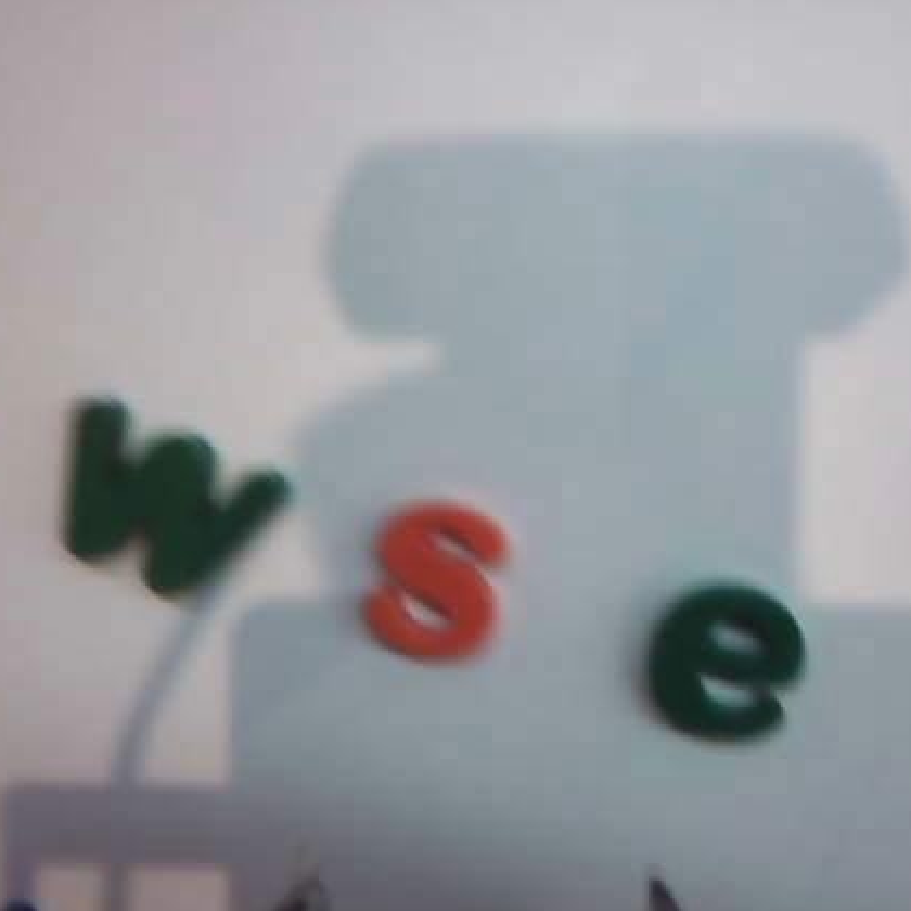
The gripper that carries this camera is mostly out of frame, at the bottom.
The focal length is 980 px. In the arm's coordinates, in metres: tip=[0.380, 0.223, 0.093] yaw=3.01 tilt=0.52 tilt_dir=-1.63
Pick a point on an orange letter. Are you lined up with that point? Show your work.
Orange letter: at (424, 569)
Spot straight below the gripper: (535, 741)
Error right in the picture ≈ -0.017 m
Error up in the picture ≈ 0.027 m
Picture right, in the arm's axes = (cos(yaw), sin(yaw)) = (cos(3.01), sin(3.01)) = (-0.991, 0.131)
Picture up, in the arm's axes = (-sin(yaw), cos(yaw)) = (-0.131, -0.991)
Move = error right · picture right + error up · picture up = -0.017 · (-0.991, 0.131) + 0.027 · (-0.131, -0.991) = (0.013, -0.029) m
Goal = tip + move = (0.380, 0.223) + (0.013, -0.029) = (0.393, 0.194) m
Length of the move = √(0.013² + (-0.029)²) = 0.032 m
Lined up (within 0.02 m)? 0.032 ≥ 0.02, so no
